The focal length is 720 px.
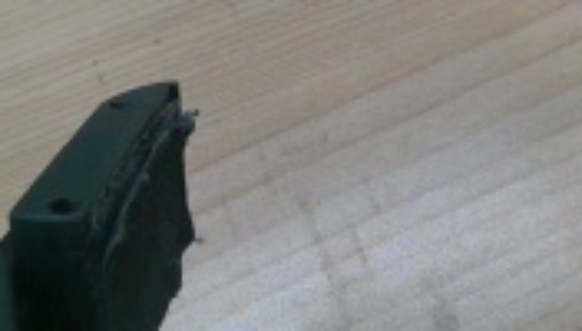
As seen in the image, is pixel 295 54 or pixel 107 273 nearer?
pixel 107 273

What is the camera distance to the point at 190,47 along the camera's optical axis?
205 millimetres

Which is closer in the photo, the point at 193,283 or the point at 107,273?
the point at 107,273

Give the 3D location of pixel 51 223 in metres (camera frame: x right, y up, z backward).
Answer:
(-0.023, -0.005, -0.070)

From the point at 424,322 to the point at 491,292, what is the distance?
1.7cm

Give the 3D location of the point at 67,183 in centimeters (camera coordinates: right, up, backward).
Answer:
(-2.3, -0.2, -7.6)

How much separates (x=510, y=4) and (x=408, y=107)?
41 mm

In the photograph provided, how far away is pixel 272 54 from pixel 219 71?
1.6cm

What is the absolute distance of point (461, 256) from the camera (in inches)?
6.81

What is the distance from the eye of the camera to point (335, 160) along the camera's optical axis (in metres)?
0.186

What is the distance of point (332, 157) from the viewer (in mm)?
187

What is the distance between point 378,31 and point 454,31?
0.068 ft

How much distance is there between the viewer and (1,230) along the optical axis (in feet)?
0.648

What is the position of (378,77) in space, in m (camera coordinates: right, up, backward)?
(0.024, 0.024, -0.192)

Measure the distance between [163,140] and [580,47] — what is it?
133 mm

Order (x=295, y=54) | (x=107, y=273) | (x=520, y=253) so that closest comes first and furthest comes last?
(x=107, y=273)
(x=520, y=253)
(x=295, y=54)

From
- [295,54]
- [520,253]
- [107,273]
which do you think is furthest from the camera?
[295,54]

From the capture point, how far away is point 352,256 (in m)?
0.178

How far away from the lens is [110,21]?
0.698 feet

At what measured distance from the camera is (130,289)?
3.17 inches

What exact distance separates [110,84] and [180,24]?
2.6 cm

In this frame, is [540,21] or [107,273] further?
[540,21]

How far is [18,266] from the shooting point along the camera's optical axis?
0.072m
